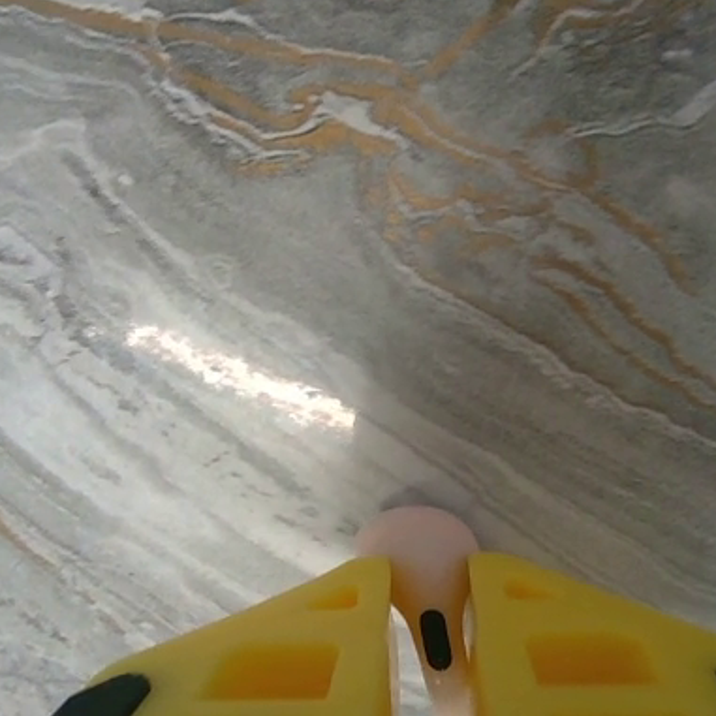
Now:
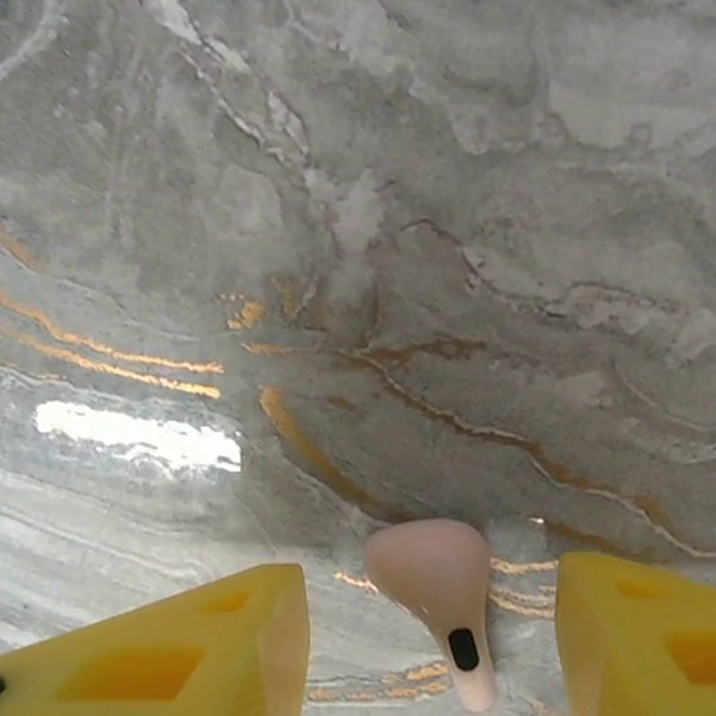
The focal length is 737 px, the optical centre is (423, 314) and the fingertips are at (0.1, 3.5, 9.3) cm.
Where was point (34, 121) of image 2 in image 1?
out of view
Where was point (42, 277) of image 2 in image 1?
[689, 300]
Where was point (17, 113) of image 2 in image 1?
out of view
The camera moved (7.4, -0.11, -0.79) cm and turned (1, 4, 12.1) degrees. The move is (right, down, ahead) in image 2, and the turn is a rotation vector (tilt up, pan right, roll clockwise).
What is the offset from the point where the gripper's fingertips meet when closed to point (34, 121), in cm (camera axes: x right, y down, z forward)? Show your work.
In image 1: out of view, so can't triangulate
Depth by eye ≈ 9.0 cm
Right of the camera = (x - centre x) * depth / focal length = (34 - 423) * 9.0 / 737 = -4.8 cm
Down from the camera = (y - centre y) * depth / focal length = (121 - 314) * 9.0 / 737 = -2.4 cm
Offset = (right, down, depth) - fingertips = (-4.8, -2.4, 9.0) - (0.1, 3.5, 9.3) = (-4.9, -5.9, -0.3) cm
Is that point where the fingertips would close? no
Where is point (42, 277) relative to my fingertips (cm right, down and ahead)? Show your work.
In image 1: (689, 300)
Lens distortion: small
Corrected for the turn = (689, 300) rotated by (-1, -4, -12.1) degrees = (625, 264)
Shift in x = 625 - 42 = 583 px
Pixels from centre = 625 - 423 = 202 px
Depth = (focal length * move right - pixels from centre * move ahead) / shift = (737 * 7.4 - 202 * (-0.79)) / 583 = (5453.8 - (-159.58)) / 583 = 5613.38 / 583 = 9.6 cm
Right of the camera = (x - centre x) * depth / focal length = (42 - 423) * 9.6 / 737 = -5.0 cm
Down from the camera = (y - centre y) * depth / focal length = (277 - 314) * 9.6 / 737 = -0.5 cm
Offset = (right, down, depth) - fingertips = (-5.0, -0.5, 9.6) - (0.1, 3.5, 9.3) = (-5.1, -4.0, 0.3) cm
Is that point where the fingertips would close? no
